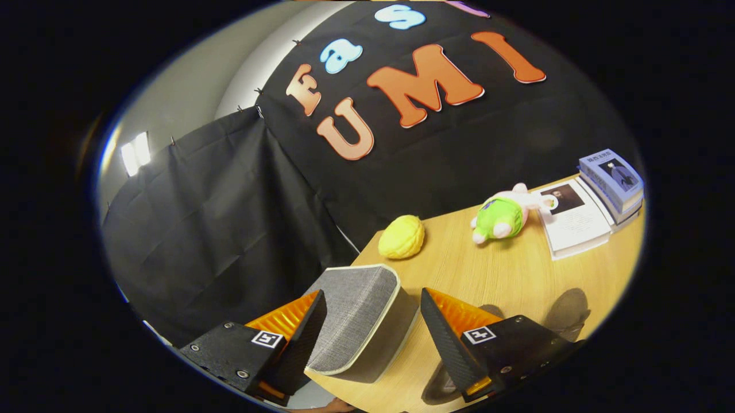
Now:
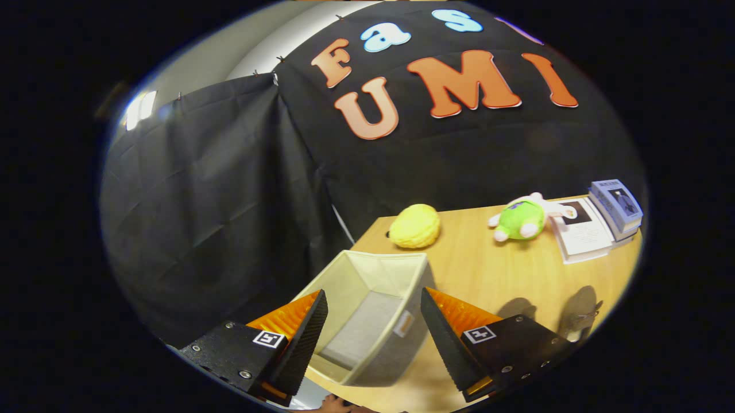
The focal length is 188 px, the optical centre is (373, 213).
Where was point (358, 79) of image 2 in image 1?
[329, 103]
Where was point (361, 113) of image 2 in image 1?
[341, 136]
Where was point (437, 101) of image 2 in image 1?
[402, 110]
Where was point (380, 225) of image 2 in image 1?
[376, 239]
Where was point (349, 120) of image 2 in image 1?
[333, 144]
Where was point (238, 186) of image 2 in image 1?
[246, 219]
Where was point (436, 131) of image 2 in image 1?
[411, 140]
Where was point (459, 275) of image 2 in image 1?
[440, 281]
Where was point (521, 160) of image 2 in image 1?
[501, 152]
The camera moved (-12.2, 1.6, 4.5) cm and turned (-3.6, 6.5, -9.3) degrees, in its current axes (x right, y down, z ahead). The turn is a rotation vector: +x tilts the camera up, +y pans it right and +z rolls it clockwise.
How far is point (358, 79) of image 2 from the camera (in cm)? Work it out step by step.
In image 1: (329, 103)
Lens distortion: too large to triangulate
Depth by eye ≈ 65.1 cm
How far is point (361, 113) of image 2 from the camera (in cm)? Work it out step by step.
In image 1: (341, 136)
Lens distortion: too large to triangulate
Depth by eye ≈ 75.3 cm
